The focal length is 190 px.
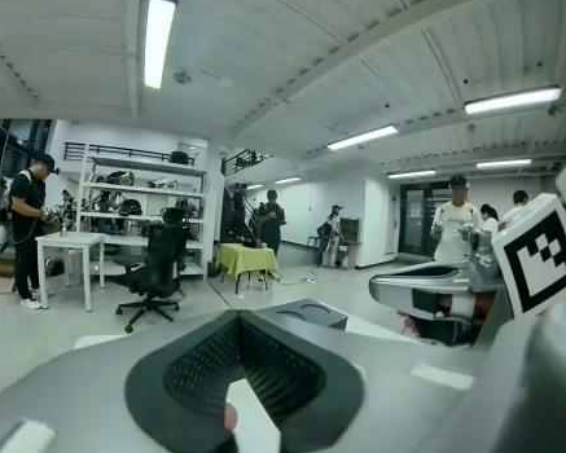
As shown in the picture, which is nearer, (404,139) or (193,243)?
(193,243)

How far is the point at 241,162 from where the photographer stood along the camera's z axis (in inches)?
257.73

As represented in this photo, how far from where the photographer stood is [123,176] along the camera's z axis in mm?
2135

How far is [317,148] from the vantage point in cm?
448.2

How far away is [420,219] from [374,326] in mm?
6832

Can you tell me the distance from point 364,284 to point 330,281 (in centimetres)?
70.7

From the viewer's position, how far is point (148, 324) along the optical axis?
1477 millimetres

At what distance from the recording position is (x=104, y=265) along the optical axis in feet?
6.808

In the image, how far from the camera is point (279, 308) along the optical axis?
20.76 inches

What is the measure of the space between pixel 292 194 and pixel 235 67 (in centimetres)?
477.3

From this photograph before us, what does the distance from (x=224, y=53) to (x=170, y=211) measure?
6.016ft

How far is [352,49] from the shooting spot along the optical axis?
1506 millimetres

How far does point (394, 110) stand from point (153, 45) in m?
3.253

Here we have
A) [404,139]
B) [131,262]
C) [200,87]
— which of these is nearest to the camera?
[131,262]

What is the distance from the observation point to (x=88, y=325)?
1.113m

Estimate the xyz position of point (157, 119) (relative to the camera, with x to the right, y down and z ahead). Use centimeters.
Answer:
(-215.9, -193.4, 272.4)

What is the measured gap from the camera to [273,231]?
362.7cm

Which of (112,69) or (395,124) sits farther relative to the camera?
(395,124)

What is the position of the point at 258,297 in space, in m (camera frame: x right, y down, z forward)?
(-0.330, 1.021, 2.725)

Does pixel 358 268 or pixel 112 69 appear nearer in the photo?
pixel 112 69

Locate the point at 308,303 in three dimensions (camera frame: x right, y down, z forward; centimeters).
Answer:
(8.3, 23.4, 58.6)

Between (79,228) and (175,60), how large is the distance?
2.498m

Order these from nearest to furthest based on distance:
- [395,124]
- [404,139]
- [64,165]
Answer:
[395,124], [404,139], [64,165]
